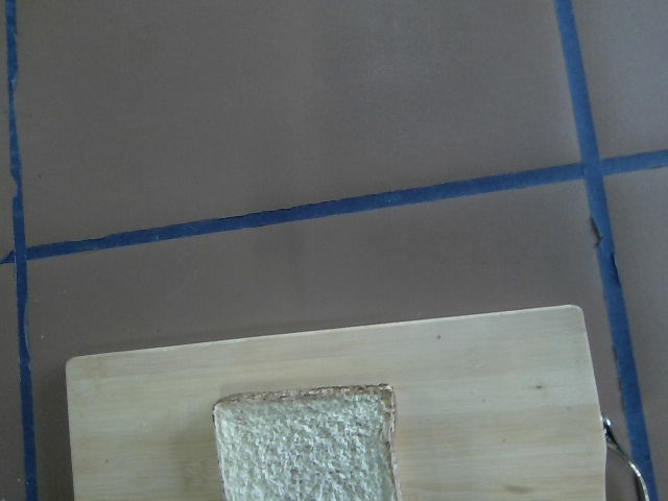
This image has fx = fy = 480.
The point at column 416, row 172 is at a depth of 31 cm.
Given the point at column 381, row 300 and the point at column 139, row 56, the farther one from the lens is the point at column 139, row 56.
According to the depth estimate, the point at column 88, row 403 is 32 cm from the camera.
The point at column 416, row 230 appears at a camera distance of 31 cm.
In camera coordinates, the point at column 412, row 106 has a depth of 31 cm.
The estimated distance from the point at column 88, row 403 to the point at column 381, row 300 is 21 cm.
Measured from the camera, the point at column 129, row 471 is 31 cm away.
